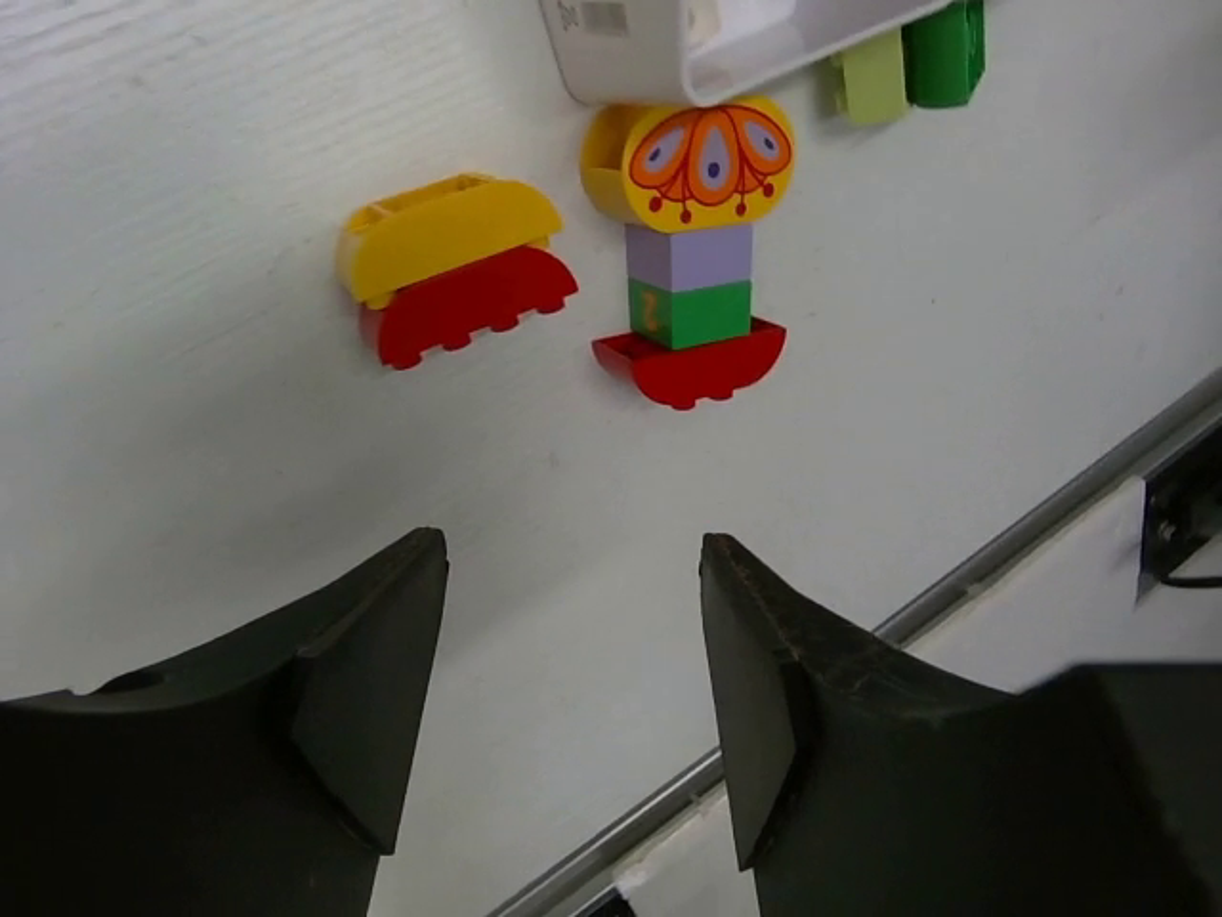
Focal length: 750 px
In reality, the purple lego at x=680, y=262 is 18 mm wide.
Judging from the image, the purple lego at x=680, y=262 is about 43 mm long.
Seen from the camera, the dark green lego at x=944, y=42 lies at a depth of 237 mm.
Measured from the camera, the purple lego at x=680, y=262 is 242 mm away.
